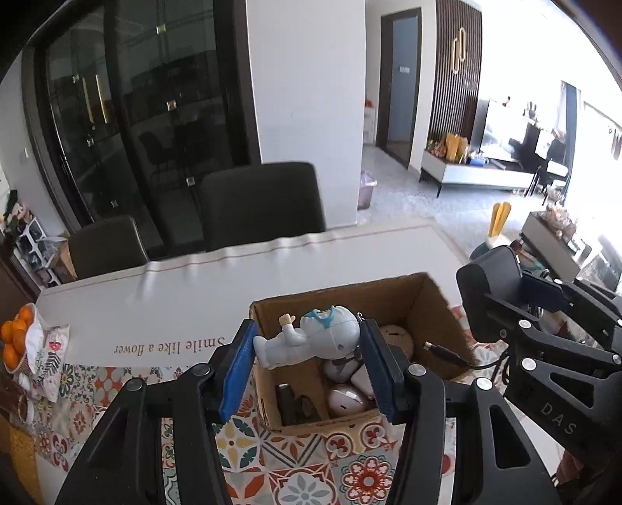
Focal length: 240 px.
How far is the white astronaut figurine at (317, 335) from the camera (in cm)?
10.7
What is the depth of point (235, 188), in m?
0.668
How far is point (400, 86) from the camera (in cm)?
252.6
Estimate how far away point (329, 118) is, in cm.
113.1
